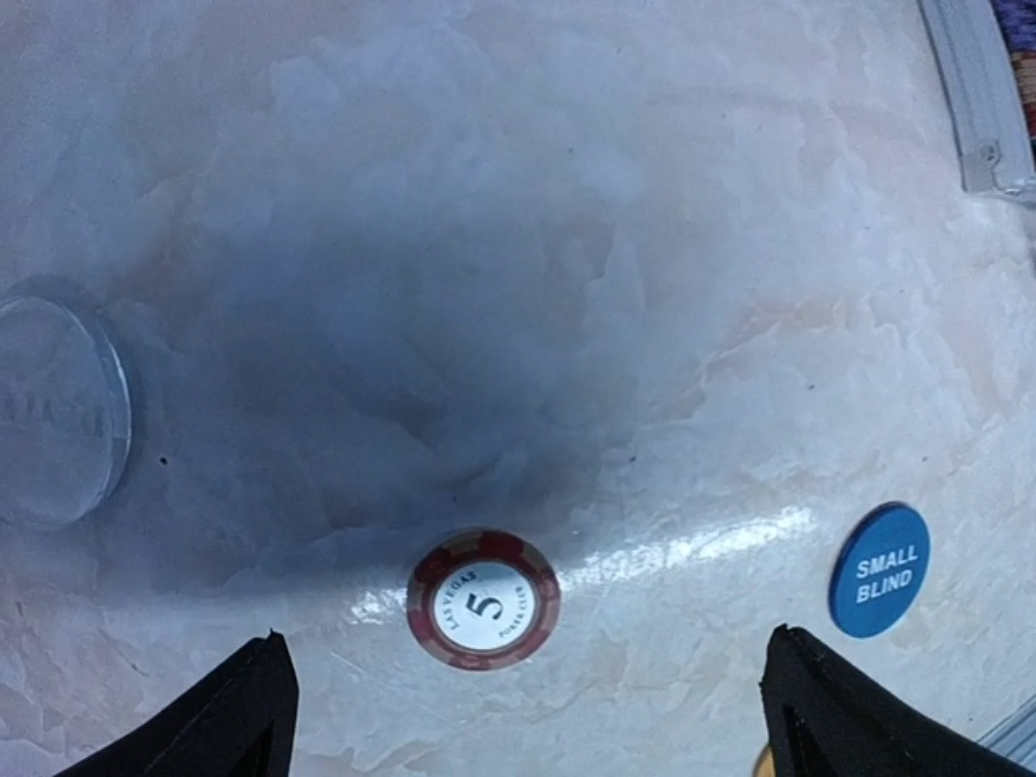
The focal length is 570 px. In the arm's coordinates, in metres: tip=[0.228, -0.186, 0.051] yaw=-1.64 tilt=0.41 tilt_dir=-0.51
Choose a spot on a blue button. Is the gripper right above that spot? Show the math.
Blue button: pixel (879, 568)
Where the gripper would land: (490, 574)
Gap right in the picture ≈ 0.132 m
Gap up in the picture ≈ -0.018 m
Picture right, in the arm's axes = (cos(yaw), sin(yaw)) = (cos(-1.64), sin(-1.64)) = (-0.069, -0.998)
Picture up, in the arm's axes = (-sin(yaw), cos(yaw)) = (0.998, -0.069)
Move = gap right × picture right + gap up × picture up = 0.132 × (-0.069, -0.998) + (-0.018) × (0.998, -0.069) = (-0.027, -0.130) m
Target = tip + move = (0.228, -0.186) + (-0.027, -0.130) = (0.201, -0.316) m
Distance to move = √((-0.027)² + (-0.130)²) = 0.133 m
Lined up (within 0.02 m)? 0.133 ≥ 0.02, so no
